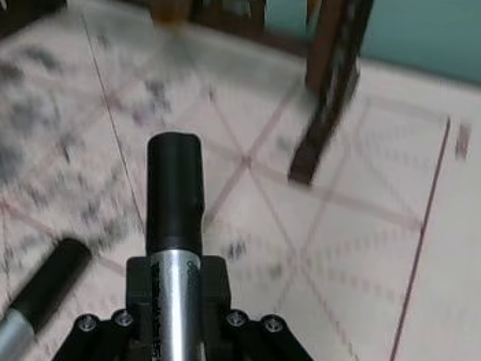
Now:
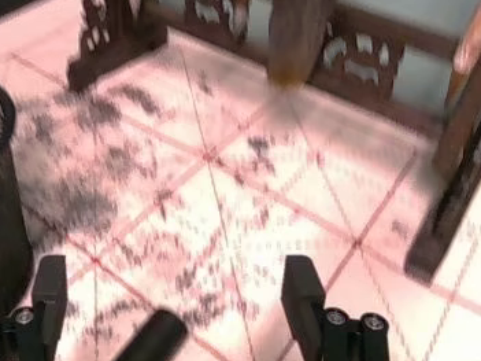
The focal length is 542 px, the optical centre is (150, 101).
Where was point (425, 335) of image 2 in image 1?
[304, 229]
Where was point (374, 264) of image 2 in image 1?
[261, 177]
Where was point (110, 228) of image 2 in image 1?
[16, 175]
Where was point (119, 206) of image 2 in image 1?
[25, 156]
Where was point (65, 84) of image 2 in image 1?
out of view
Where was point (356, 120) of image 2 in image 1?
[245, 56]
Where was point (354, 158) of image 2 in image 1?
[243, 90]
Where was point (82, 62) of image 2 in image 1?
out of view
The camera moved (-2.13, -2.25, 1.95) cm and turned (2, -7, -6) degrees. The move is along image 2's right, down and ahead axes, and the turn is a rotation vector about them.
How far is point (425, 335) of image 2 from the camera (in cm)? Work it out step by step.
Same point in image 1: (304, 229)
Lens distortion: small
Without the rotation = (304, 229) rotated by (-2, 7, 6) degrees = (364, 275)
Parallax in x = 364 − 425 = -61 px
Pixels from centre = 364 − 150 = 214 px
Depth = (focal length × move right − pixels from centre × move ahead) ÷ parallax = (542 × (-2.13) − 214 × 1.95) ÷ (-61) = (-1154.46 − 417.3) ÷ (-61) = -1571.76 ÷ (-61) = 25.8 cm
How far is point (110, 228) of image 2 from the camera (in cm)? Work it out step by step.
Same point in image 1: (16, 175)
Lens distortion: small
Without the rotation = (16, 175) rotated by (-2, 7, 6) degrees = (76, 182)
Parallax in y = 182 − 228 = -46 px
Pixels from centre = 182 − 101 = 81 px
Depth = (focal length × move down − pixels from centre × move ahead) ÷ parallax = (542 × (-2.25) − 81 × 1.95) ÷ (-46) = (-1219.5 − 157.95) ÷ (-46) = -1377.45 ÷ (-46) = 29.9 cm
